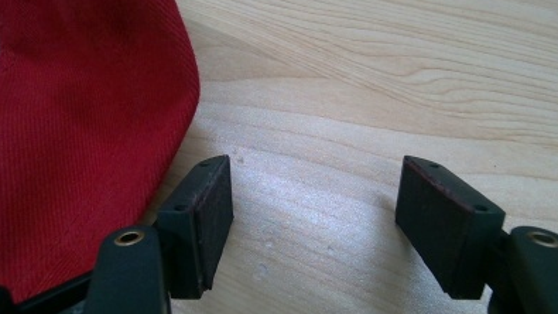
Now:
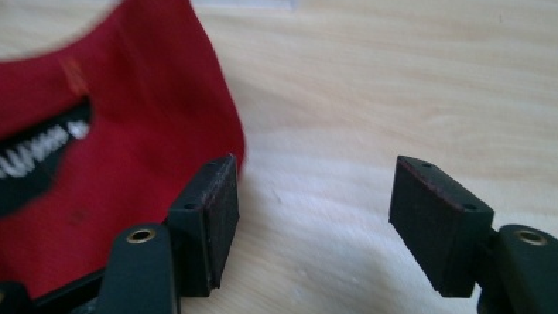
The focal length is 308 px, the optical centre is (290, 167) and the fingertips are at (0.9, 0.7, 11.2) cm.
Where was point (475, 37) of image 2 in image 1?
out of view
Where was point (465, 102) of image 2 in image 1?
[452, 57]
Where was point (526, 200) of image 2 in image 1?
[516, 163]
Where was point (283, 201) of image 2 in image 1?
[245, 160]
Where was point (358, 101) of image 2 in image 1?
[335, 52]
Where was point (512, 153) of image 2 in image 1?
[501, 113]
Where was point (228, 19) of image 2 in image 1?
out of view
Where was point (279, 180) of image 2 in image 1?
[241, 136]
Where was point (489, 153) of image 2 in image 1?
[477, 112]
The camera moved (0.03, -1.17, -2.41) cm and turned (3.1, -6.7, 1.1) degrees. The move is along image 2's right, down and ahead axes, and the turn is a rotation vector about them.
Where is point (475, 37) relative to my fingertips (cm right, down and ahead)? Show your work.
Match in image 1: out of view, so can't triangulate
Estimated depth ≈ 19.1 cm
Right of the camera ≈ 11.6 cm
Down from the camera ≈ -8.2 cm
Offset = (right, down, depth) - fingertips = (11.6, -8.2, 19.1) - (0.9, 0.7, 11.2) = (10.7, -8.9, 7.9) cm
Would the fingertips close on that exact spot? no
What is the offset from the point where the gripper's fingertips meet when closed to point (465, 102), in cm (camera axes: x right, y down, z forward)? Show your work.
Match in image 1: (452, 57)
Lens distortion: small
Corrected for the turn = (452, 57) rotated by (-3.1, 6.7, -1.1) degrees = (495, 65)
Shift in y = 65 - 102 = -37 px
Pixels from centre = 65 - 167 = -102 px
Depth = (focal length · move down - pixels from centre · move ahead) / shift = (308 · (-1.17) - (-102) · (-2.41)) / (-37) = (-360.36 - 245.82) / (-37) = -606.18 / (-37) = 16.4 cm
Right of the camera = (x - centre x) · depth / focal length = (465 - 290) · 16.4 / 308 = 9.3 cm
Down from the camera = (y - centre y) · depth / focal length = (102 - 167) · 16.4 / 308 = -3.5 cm
Offset = (right, down, depth) - fingertips = (9.3, -3.5, 16.4) - (0.9, 0.7, 11.2) = (8.4, -4.2, 5.2) cm
Would the fingertips close on that exact spot? no
